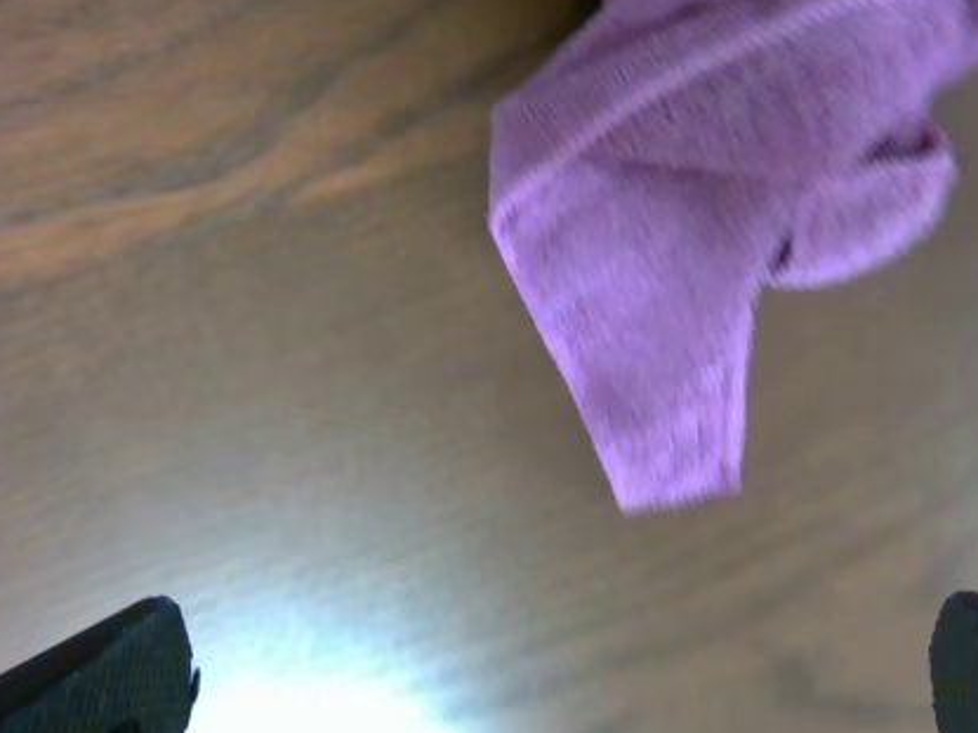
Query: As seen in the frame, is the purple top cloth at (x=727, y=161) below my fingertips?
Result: No.
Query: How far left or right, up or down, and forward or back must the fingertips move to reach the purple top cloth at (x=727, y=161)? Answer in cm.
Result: The purple top cloth at (x=727, y=161) is 4.5cm right, 3.9cm up and 13.2cm forward.
